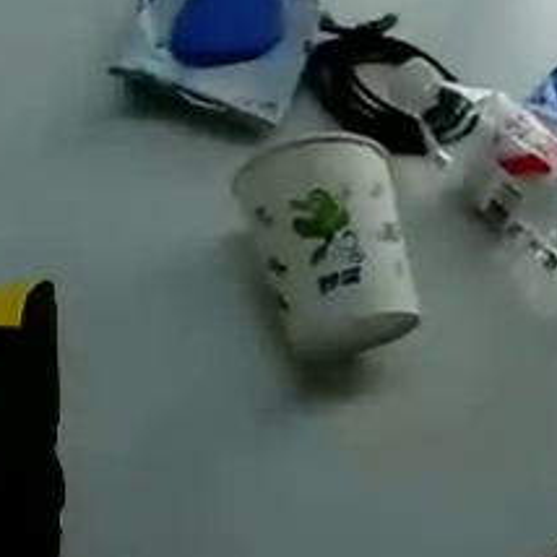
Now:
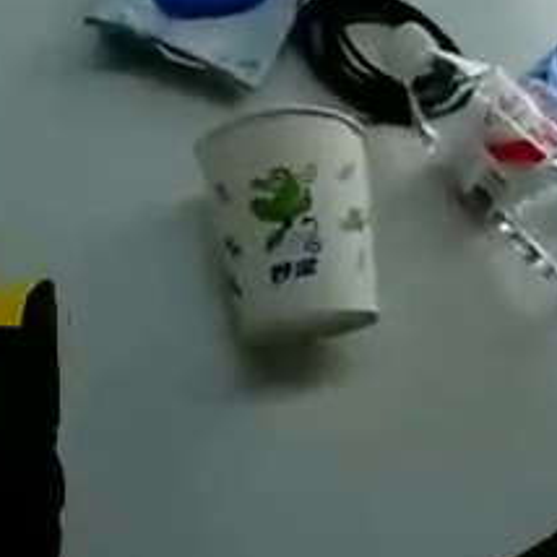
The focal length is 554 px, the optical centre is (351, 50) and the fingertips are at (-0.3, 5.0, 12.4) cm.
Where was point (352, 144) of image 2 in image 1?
[379, 166]
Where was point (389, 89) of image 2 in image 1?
[400, 122]
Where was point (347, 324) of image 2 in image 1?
[390, 330]
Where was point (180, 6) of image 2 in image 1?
[196, 56]
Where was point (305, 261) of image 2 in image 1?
[350, 270]
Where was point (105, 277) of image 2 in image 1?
[144, 306]
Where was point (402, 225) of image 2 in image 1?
[426, 243]
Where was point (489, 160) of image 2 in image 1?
[503, 175]
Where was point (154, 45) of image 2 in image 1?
[177, 91]
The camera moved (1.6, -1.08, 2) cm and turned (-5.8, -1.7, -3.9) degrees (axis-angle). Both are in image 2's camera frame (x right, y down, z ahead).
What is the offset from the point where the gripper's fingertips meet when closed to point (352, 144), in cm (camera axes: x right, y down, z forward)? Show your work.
In image 1: (379, 166)
Lens distortion: small
With the camera's turn undone = (379, 166) rotated by (5.8, 1.7, 3.9) degrees = (389, 111)
Shift in x = 389 - 352 = 37 px
Pixels from centre = 389 - 351 = 38 px
Depth = (focal length * move right - pixels from centre * move ahead) / shift = (554 * 1.6 - 38 * 2) / 37 = (886.4 - 76) / 37 = 810.4 / 37 = 21.9 cm
Right of the camera = (x - centre x) * depth / focal length = (352 - 351) * 21.9 / 554 = 0.0 cm
Down from the camera = (y - centre y) * depth / focal length = (144 - 50) * 21.9 / 554 = 3.7 cm
Offset = (right, down, depth) - fingertips = (0.0, 3.7, 21.9) - (-0.3, 5.0, 12.4) = (0.3, -1.3, 9.5) cm
Is that point where the fingertips would close? no
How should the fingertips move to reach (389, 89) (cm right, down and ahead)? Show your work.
In image 1: (400, 122)
Lens distortion: small
With the camera's turn undone = (400, 122) rotated by (5.8, 1.7, 3.9) degrees = (413, 69)
Shift in x = 413 - 389 = 24 px
Pixels from centre = 413 - 351 = 62 px
Depth = (focal length * move right - pixels from centre * move ahead) / shift = (554 * 1.6 - 62 * 2) / 24 = (886.4 - 124) / 24 = 762.4 / 24 = 31.8 cm
Right of the camera = (x - centre x) * depth / focal length = (389 - 351) * 31.8 / 554 = 2.2 cm
Down from the camera = (y - centre y) * depth / focal length = (89 - 50) * 31.8 / 554 = 2.2 cm
Offset = (right, down, depth) - fingertips = (2.2, 2.2, 31.8) - (-0.3, 5.0, 12.4) = (2.5, -2.8, 19.4) cm
Is that point where the fingertips would close? no
